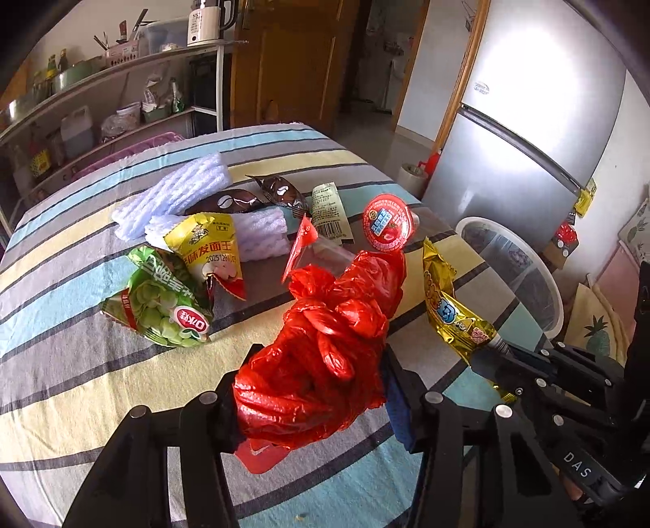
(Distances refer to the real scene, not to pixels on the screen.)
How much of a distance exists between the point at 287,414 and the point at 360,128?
2.587 m

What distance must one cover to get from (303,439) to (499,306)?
20.7cm

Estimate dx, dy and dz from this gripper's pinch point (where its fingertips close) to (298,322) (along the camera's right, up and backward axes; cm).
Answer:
(-0.9, 2.1, 4.0)

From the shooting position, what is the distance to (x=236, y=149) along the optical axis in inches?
11.94

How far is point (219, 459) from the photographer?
54 mm

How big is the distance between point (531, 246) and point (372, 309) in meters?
0.869

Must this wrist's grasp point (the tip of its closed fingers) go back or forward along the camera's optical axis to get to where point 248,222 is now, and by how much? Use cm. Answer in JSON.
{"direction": "forward", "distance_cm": 2.9}

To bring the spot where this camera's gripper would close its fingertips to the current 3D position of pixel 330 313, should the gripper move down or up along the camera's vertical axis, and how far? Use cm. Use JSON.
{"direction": "up", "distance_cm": 2.4}

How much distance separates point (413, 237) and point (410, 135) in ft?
8.573

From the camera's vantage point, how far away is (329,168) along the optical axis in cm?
28.9

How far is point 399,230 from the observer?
0.586 ft

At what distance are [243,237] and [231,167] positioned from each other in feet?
0.548

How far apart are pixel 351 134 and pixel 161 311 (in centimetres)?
225.8

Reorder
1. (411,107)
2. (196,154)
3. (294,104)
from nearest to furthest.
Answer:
(196,154) → (294,104) → (411,107)

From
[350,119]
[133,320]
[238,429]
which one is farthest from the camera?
[350,119]

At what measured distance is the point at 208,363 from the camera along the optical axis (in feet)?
0.418

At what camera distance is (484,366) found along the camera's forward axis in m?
0.118

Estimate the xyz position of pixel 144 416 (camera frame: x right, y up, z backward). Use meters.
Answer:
(-0.061, -0.045, -0.060)

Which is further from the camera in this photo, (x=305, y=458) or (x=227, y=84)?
(x=227, y=84)

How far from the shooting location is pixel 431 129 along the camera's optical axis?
199.7 cm

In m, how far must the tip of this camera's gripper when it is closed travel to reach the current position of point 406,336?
0.062

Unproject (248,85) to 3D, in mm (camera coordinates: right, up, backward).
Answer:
(-358, 954, -877)

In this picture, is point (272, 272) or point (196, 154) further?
point (196, 154)

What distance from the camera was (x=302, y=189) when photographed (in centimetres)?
24.9

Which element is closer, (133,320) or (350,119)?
(133,320)

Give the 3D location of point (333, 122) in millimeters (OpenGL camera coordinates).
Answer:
(76, 1133, -1486)

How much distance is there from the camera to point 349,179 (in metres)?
0.277
